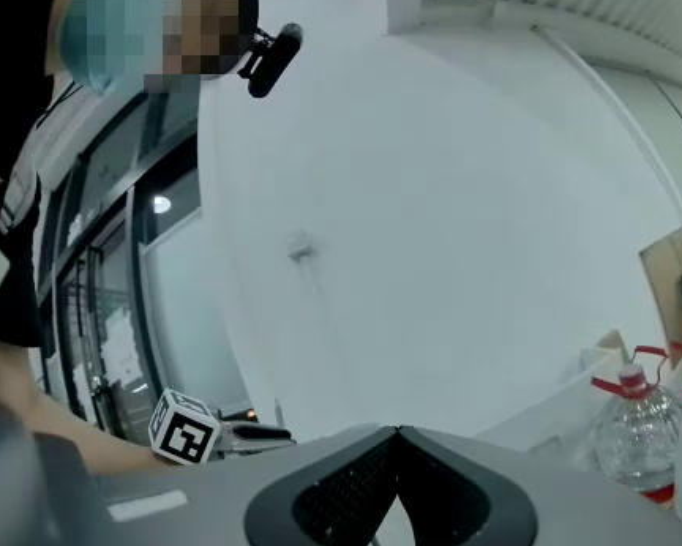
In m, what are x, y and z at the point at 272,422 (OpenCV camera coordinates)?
(-0.259, 0.497, 0.730)

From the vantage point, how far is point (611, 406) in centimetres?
26.5

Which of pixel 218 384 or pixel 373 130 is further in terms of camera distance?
pixel 218 384

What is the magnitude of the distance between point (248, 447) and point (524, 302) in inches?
33.09

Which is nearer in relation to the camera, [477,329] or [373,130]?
[477,329]

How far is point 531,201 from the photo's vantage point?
2.332 ft

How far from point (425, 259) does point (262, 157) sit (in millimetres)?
822

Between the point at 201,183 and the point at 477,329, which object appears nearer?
the point at 477,329

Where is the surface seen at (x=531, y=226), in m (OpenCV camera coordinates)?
(0.671, -0.197, 0.689)

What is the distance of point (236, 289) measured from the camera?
2.912 feet

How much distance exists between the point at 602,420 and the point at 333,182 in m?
1.133

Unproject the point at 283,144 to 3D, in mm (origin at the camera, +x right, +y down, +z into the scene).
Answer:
(-264, -558, 1021)

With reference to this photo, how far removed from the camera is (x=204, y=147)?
1.149 metres

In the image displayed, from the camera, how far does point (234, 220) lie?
985 mm

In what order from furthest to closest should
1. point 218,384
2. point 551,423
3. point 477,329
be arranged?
point 218,384
point 477,329
point 551,423

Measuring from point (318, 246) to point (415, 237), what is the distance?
34.1cm

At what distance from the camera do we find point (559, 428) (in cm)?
35.5

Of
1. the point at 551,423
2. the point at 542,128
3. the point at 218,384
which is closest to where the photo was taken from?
the point at 551,423

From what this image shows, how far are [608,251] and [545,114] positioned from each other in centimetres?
72.5

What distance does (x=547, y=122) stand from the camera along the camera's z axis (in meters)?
0.776

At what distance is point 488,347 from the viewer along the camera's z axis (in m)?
0.632

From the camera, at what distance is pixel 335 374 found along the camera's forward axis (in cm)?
74.0

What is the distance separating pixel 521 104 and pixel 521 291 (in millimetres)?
931
